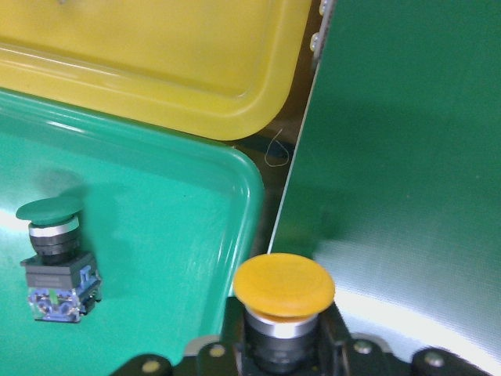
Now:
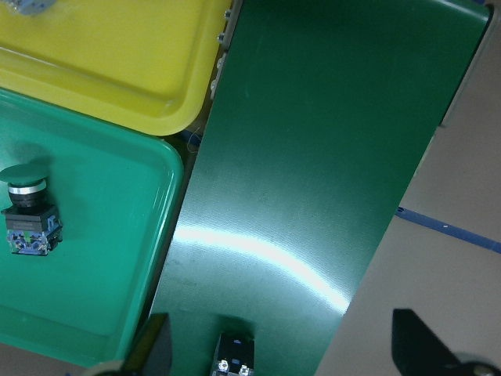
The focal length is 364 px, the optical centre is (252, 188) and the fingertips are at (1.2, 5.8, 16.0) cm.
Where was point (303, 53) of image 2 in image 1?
out of view
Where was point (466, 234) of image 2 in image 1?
out of view
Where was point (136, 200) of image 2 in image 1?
[197, 240]
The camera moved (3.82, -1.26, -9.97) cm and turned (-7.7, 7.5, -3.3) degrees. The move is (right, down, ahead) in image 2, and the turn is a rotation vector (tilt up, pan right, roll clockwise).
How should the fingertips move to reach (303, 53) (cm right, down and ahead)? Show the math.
In image 1: out of view, so can't triangulate
Depth by eye ≈ 23.3 cm
Right of the camera = (x - centre x) · depth / focal length = (303 - 252) · 23.3 / 364 = 3.3 cm
Down from the camera = (y - centre y) · depth / focal length = (53 - 188) · 23.3 / 364 = -8.6 cm
Offset = (right, down, depth) - fingertips = (3.3, -8.6, 23.3) - (1.2, 5.8, 16.0) = (2.1, -14.4, 7.3) cm
Between the fingers? no
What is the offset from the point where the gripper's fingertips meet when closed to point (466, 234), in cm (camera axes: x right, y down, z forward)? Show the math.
In image 1: out of view, so can't triangulate
Depth by eye ≈ 34.7 cm
Right of the camera = (x - centre x) · depth / focal length = (466 - 252) · 34.7 / 364 = 20.4 cm
Down from the camera = (y - centre y) · depth / focal length = (234 - 188) · 34.7 / 364 = 4.4 cm
Offset = (right, down, depth) - fingertips = (20.4, 4.4, 34.7) - (1.2, 5.8, 16.0) = (19.2, -1.4, 18.7) cm
Between the fingers? no
